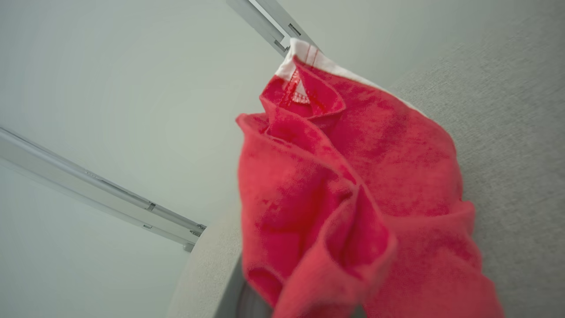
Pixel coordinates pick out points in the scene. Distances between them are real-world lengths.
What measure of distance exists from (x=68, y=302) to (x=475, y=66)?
1.298 metres

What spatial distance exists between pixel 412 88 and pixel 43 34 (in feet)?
2.923

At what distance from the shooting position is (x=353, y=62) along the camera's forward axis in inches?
21.66

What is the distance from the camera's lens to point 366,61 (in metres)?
0.544

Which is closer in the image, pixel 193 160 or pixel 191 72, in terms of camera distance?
pixel 191 72

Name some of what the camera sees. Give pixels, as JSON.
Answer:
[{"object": "bunched red garment", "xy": [344, 198]}]

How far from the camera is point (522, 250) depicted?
0.114 metres

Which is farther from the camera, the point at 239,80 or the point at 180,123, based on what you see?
the point at 180,123

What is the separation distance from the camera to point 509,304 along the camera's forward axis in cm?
10.6

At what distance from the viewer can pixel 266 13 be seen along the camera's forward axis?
50.1cm

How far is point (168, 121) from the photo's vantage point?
73.9cm

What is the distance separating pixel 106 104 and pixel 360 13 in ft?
2.490

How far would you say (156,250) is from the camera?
1035 millimetres

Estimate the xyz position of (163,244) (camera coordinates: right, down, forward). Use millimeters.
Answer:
(-561, 414, 1023)

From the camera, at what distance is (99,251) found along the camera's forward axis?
87.0 cm

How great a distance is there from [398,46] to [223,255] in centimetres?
60.2

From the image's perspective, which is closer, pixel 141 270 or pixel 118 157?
pixel 118 157

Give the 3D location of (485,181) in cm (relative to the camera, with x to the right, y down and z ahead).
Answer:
(14.1, 1.6, 14.7)
